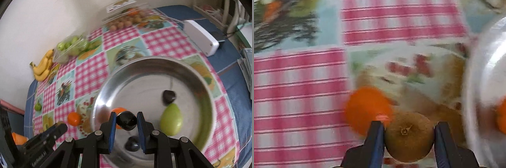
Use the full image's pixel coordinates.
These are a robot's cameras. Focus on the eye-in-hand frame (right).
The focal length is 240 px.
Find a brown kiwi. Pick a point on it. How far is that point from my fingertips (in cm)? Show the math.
Where the fingertips would meet: at (406, 126), depth ≈ 13.1 cm
Brown kiwi: at (408, 138), depth ≈ 11.1 cm
Ahead = object depth - fingertip depth = 11.1 - 13.1 = -2.0 cm
Right of the fingertips ≈ 0.1 cm
Down from the fingertips ≈ 0.1 cm
Distance = √(ahead² + right² + down²) = √((-2.0)² + 0.1² + 0.1²) = 2.0 cm
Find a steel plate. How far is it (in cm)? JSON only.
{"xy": [487, 56], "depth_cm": 21.5}
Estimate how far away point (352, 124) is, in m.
0.16
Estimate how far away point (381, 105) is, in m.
0.16
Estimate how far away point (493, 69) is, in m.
0.22
